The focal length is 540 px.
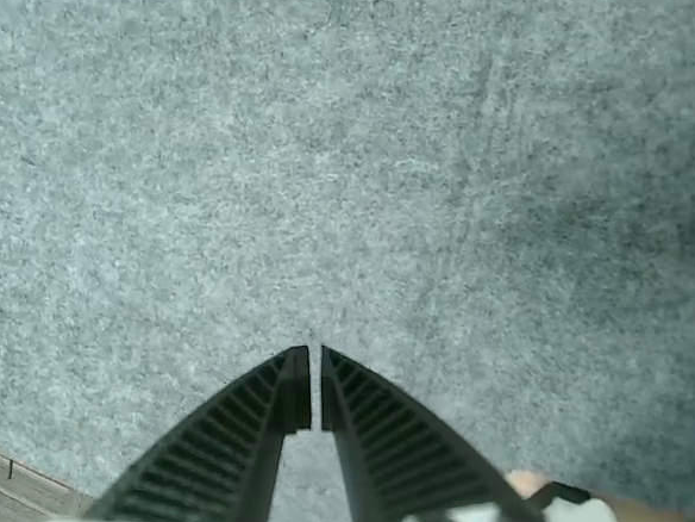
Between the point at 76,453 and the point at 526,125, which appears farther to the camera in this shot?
the point at 76,453

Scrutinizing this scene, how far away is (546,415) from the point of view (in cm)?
21.1

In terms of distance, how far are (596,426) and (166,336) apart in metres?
0.190

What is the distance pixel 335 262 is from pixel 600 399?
0.117 meters

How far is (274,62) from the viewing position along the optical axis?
235 mm

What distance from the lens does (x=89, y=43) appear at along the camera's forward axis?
0.847 feet

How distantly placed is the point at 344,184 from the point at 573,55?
0.327 ft

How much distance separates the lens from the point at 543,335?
0.211 m

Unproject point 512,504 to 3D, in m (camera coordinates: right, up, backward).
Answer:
(0.025, -0.036, -0.081)

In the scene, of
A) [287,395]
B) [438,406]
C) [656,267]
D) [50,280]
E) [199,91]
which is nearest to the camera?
[287,395]

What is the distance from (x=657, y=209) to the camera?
0.658 feet

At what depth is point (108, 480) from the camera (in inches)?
10.50

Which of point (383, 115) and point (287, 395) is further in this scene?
point (383, 115)

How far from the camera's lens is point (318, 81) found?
0.231m

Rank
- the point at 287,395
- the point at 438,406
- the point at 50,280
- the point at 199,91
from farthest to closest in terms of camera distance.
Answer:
the point at 50,280, the point at 199,91, the point at 438,406, the point at 287,395

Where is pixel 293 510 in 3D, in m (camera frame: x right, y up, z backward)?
(-0.025, -0.113, -0.242)

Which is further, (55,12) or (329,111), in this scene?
(55,12)

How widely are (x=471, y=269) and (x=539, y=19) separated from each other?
0.322 feet

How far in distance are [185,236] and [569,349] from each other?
6.80 inches

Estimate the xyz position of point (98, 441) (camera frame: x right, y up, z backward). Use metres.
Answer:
(-0.125, -0.091, -0.267)

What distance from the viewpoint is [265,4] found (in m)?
0.235

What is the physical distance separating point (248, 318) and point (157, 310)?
4.7 cm

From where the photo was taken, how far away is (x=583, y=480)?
0.208 m
